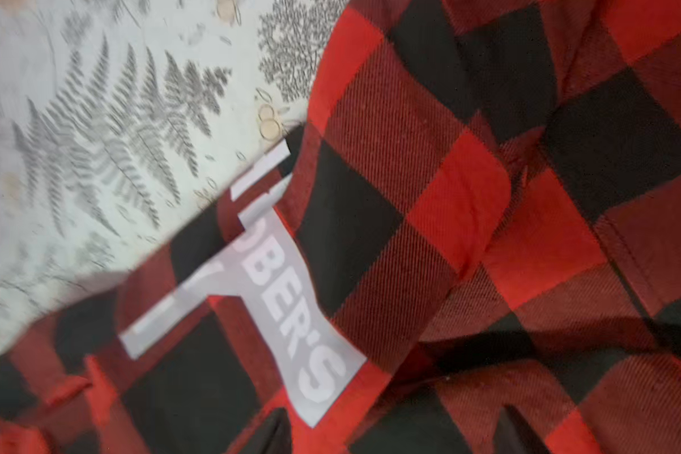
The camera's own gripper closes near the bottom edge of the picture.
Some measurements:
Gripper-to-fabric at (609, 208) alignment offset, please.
8.3 centimeters right, 2.4 centimeters up

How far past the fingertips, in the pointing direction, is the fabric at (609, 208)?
roughly 6.7 centimeters

